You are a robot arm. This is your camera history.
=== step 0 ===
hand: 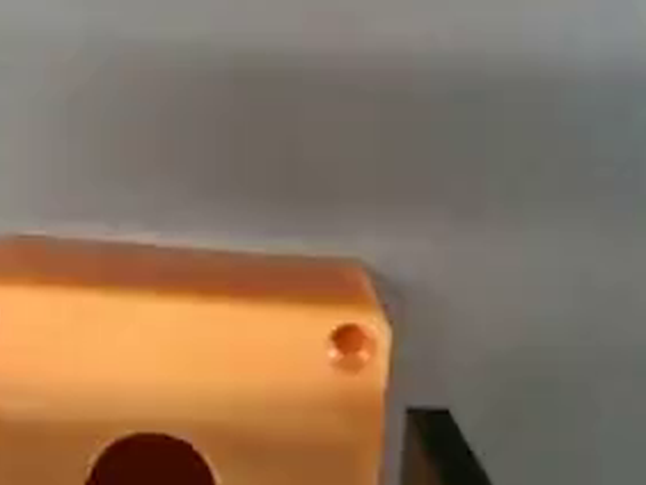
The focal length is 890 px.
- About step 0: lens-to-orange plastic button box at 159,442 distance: 6.2 inches
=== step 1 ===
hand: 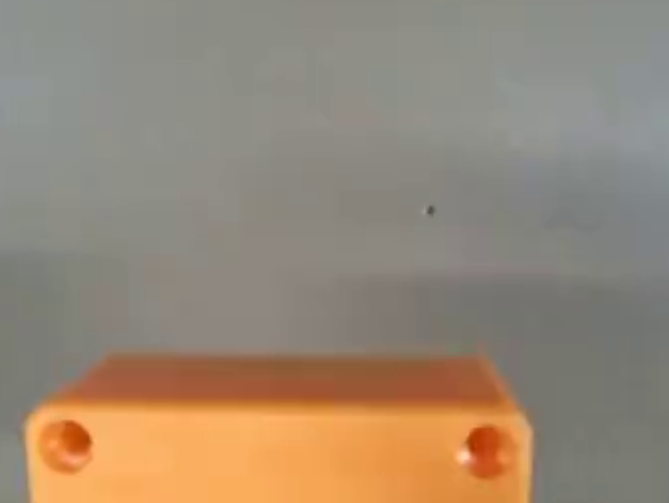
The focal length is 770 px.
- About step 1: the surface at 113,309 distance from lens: 12.5 inches
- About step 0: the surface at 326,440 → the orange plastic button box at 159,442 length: 1.1 inches
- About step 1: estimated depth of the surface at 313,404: 4.5 inches
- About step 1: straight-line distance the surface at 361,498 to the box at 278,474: 0.5 inches
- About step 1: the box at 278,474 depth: 4.4 inches
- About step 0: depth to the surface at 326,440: 6.1 inches
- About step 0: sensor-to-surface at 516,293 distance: 7.4 inches
